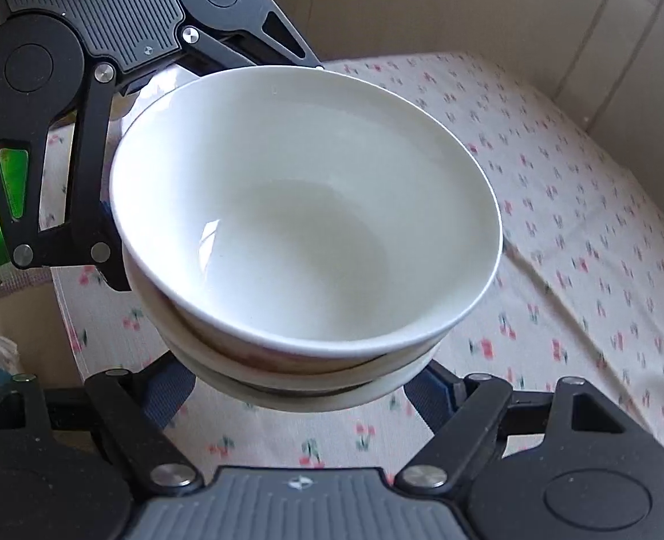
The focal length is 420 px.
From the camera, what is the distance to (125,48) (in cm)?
12.8

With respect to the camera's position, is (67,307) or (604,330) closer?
(67,307)

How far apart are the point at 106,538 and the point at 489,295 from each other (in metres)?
0.284

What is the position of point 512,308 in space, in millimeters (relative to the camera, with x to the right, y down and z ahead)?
(129, 28, 284)

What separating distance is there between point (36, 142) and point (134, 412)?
0.098m

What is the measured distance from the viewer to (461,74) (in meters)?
0.478

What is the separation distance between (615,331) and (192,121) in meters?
0.341

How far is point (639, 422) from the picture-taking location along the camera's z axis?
247 millimetres

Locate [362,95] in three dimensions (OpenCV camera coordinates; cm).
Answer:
(1.1, -6.0, 13.9)

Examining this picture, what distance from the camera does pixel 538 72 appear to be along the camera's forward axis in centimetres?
66.2

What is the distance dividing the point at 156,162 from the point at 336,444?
0.529ft

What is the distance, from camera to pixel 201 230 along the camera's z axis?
13.3 centimetres

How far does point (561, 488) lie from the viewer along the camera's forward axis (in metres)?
0.051

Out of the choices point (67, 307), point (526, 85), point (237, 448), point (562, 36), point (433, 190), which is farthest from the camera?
point (562, 36)

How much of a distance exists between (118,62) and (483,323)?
10.07 inches

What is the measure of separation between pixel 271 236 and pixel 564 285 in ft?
0.882

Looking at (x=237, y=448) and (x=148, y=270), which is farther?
(x=237, y=448)

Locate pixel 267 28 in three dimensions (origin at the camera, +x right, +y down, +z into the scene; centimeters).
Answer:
(-2.9, -11.2, 17.3)

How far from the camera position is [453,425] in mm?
77

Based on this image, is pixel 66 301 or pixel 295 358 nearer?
pixel 295 358

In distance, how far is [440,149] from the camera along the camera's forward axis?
0.131 m

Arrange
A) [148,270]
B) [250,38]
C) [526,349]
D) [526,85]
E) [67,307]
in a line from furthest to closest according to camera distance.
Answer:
[526,85], [526,349], [67,307], [250,38], [148,270]

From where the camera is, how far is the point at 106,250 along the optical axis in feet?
0.439
